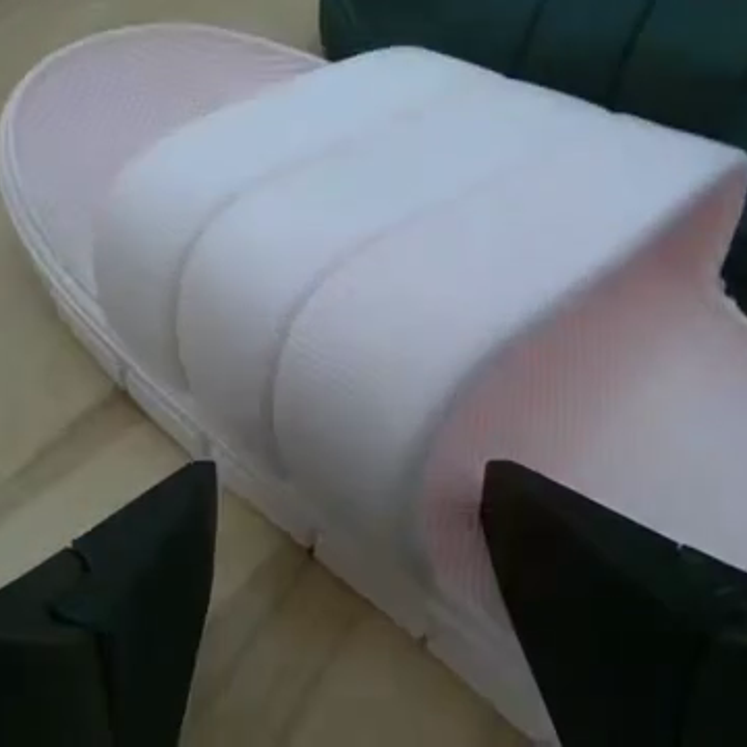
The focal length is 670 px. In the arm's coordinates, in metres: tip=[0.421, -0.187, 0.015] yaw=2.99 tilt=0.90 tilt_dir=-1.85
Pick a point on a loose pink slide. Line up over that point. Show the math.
Loose pink slide: pixel (457, 353)
Going straight down, the gripper lands at: (358, 496)
Error right in the image: about 0.006 m
Error up in the image: about 0.007 m
Image right, in the arm's axes = (cos(yaw), sin(yaw)) = (cos(2.99), sin(2.99)) = (-0.989, 0.151)
Image up, in the arm's axes = (-sin(yaw), cos(yaw)) = (-0.151, -0.989)
Move = error right * image right + error up * image up = 0.006 * (-0.989, 0.151) + 0.007 * (-0.151, -0.989) = (-0.007, -0.006) m
Goal = tip + move = (0.421, -0.187) + (-0.007, -0.006) = (0.414, -0.193) m
Length of the move = sqrt((-0.007)^2 + (-0.006)^2) = 0.009 m
Lined up already (within 0.02 m)? 0.009 < 0.02, so yes
